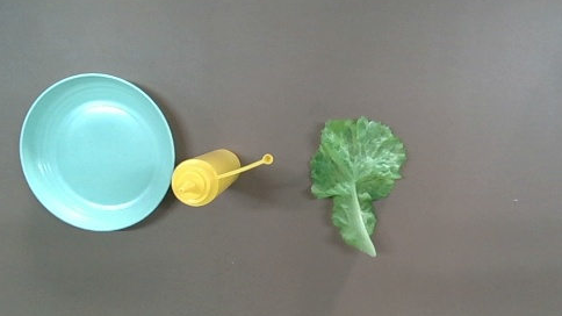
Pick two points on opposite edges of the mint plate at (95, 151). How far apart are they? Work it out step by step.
Actual size ≈ 19.8 cm
Edges: (78, 226), (115, 76)
Size in the image = √((115 - 78)² + (226 - 76)²) = 154 px
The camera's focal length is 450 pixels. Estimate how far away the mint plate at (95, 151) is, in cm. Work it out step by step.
Distance = focal length · actual size / size in the image = 450 · 19.8 / 154 = 57.9 cm
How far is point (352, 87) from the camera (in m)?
0.571
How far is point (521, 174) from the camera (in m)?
0.579
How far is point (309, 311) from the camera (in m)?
0.609
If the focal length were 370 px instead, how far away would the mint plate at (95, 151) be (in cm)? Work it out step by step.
Distance = focal length · actual size / size in the image = 370 · 19.8 / 154 = 47.6 cm
